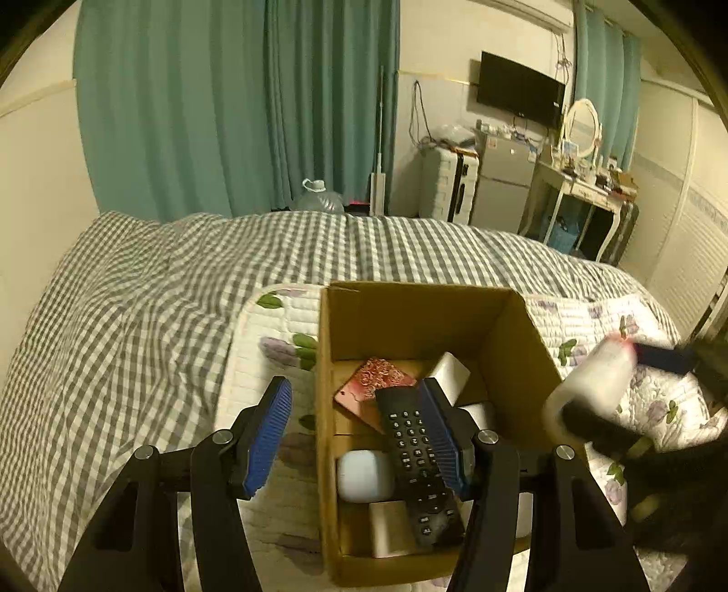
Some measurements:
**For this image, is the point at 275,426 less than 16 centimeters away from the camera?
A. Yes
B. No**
A

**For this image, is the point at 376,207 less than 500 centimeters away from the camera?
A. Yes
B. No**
A

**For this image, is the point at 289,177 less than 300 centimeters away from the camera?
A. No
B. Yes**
B

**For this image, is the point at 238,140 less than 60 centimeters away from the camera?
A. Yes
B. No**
B

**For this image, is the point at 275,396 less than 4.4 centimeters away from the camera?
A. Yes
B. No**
B

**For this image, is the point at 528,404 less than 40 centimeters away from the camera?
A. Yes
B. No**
A

